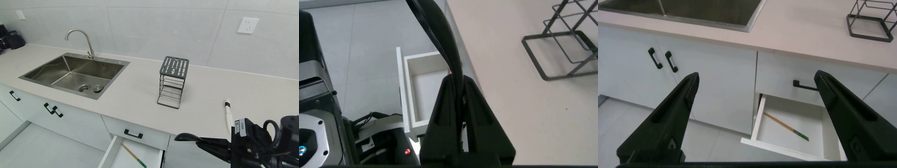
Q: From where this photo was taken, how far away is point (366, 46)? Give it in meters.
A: 1.384
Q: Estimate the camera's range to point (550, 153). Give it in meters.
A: 0.245
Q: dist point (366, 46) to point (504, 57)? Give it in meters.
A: 1.394
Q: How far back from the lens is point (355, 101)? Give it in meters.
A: 1.133
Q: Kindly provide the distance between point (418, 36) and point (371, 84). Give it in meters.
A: 0.599
